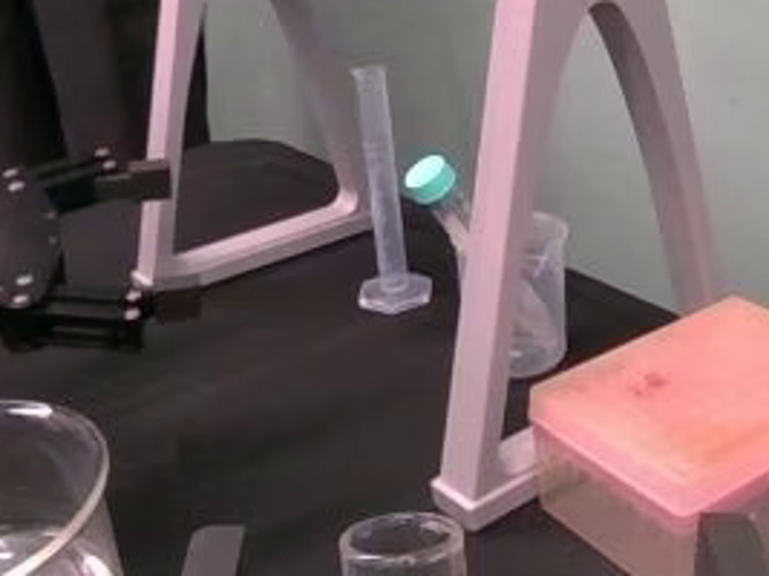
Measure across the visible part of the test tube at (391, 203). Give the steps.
Real span ≈ 11.3 cm
Endpoints: (389, 110), (395, 311)
Span in the image = √((395 - 389)² + (311 - 110)²) = 201 px
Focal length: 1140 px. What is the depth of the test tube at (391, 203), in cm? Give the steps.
Depth = focal length × real span / span in the image = 1140 × 11.3 / 201 = 64.1 cm
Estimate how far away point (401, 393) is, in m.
0.55
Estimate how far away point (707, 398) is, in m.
0.42
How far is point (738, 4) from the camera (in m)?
0.84
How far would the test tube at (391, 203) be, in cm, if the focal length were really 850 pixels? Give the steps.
Depth = focal length × real span / span in the image = 850 × 11.3 / 201 = 47.8 cm
